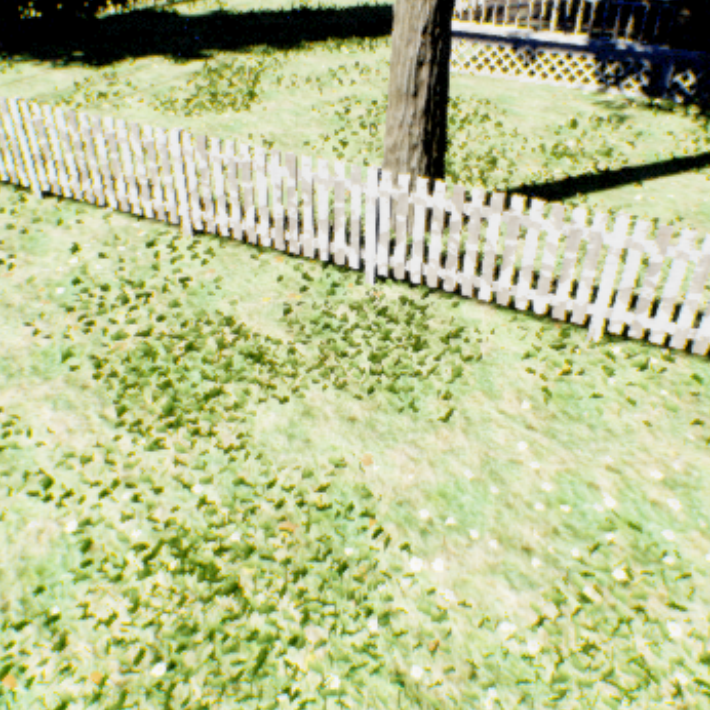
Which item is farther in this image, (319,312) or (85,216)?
(85,216)

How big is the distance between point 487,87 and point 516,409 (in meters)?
10.4

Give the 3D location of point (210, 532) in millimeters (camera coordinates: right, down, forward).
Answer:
(-1005, 1207, 4802)

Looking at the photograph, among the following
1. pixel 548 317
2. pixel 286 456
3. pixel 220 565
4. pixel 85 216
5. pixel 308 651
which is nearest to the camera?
pixel 308 651

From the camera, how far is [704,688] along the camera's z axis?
13.2 ft

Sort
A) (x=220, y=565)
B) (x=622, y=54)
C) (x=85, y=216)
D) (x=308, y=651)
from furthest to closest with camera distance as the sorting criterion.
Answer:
(x=622, y=54) > (x=85, y=216) > (x=220, y=565) > (x=308, y=651)

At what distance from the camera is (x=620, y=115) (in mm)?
12419

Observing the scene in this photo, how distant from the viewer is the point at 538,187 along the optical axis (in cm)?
961

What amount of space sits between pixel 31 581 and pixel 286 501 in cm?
172

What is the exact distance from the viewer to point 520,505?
16.5ft

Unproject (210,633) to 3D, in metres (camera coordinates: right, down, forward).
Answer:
(-0.87, 1.65, 4.23)

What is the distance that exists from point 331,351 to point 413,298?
4.26ft

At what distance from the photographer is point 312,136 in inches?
442

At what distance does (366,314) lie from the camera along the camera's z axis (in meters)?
6.95

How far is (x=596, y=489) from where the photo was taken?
17.0 ft

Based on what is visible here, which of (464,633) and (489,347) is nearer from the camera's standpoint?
(464,633)

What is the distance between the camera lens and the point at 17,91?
42.8ft

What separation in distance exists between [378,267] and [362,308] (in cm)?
59

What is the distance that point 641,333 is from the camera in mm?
6363

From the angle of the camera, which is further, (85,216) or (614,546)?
(85,216)

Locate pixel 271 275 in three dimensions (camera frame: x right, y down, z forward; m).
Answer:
(-0.95, -0.95, 7.55)

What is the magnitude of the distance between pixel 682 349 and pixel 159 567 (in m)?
5.19

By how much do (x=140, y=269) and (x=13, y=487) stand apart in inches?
125
